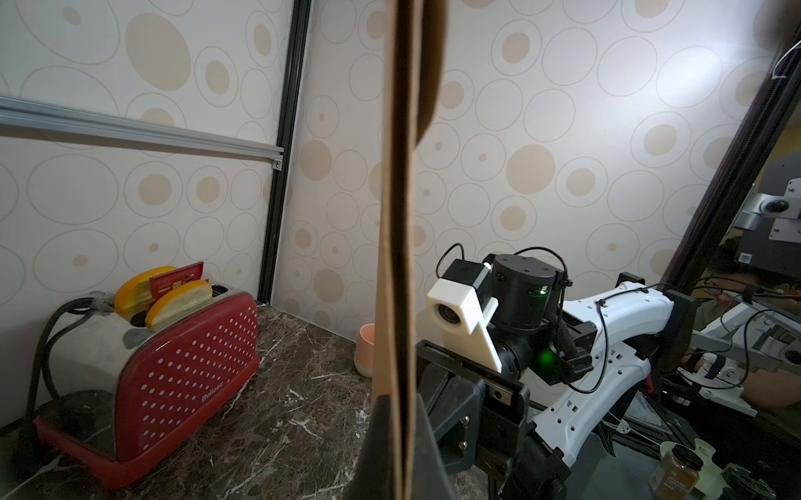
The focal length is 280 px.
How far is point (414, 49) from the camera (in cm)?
5.9
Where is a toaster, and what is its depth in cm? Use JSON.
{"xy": [140, 381], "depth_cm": 35.5}
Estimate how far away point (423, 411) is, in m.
0.084
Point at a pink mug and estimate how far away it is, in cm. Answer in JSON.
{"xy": [363, 358], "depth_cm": 67.3}
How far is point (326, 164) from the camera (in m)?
0.802
